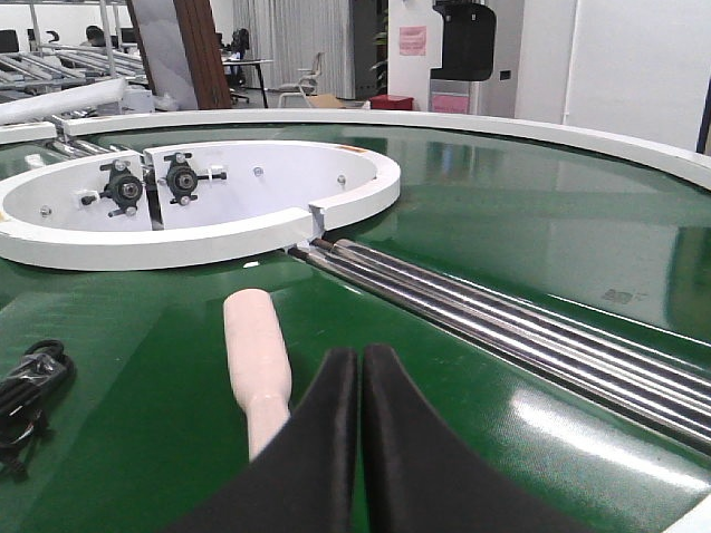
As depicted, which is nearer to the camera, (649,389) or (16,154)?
(649,389)

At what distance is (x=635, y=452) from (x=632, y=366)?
105 millimetres

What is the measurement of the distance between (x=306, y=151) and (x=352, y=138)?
33.9 cm

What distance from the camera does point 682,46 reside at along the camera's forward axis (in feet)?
9.390

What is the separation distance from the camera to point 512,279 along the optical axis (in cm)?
59.5

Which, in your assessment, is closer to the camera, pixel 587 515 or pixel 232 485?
pixel 232 485

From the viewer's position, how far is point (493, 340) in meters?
0.475

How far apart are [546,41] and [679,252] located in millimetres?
3070

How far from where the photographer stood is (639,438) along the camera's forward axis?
0.361 metres

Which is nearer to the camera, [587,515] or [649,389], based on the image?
[587,515]

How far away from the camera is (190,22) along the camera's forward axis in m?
1.882

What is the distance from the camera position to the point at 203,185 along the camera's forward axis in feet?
3.687

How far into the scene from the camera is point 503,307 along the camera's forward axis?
0.533 metres

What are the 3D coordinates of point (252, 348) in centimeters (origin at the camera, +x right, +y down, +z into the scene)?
(-6.7, 5.3, 36.0)

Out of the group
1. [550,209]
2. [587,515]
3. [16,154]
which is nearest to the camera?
[587,515]

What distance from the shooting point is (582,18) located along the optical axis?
3141 millimetres

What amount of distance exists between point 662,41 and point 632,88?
10.76 inches

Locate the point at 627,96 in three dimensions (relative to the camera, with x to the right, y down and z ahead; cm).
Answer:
(154.5, -96.8, 312.0)

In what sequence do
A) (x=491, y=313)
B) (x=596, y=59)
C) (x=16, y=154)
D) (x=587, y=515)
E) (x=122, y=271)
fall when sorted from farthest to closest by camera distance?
1. (x=596, y=59)
2. (x=16, y=154)
3. (x=122, y=271)
4. (x=491, y=313)
5. (x=587, y=515)

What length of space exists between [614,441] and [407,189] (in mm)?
642

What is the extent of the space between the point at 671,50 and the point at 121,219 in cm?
300.9

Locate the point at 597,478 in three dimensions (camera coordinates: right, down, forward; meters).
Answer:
(0.142, 0.125, 0.330)

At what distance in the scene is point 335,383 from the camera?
0.323 feet
